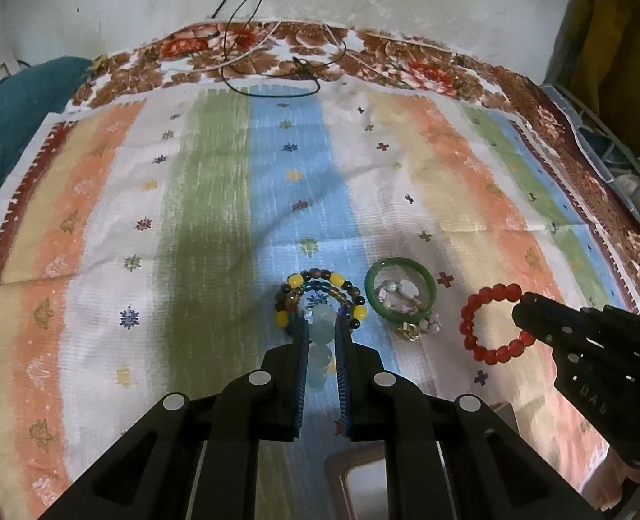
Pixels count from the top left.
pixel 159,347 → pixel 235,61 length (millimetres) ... 629
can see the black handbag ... N
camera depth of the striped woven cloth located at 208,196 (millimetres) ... 307
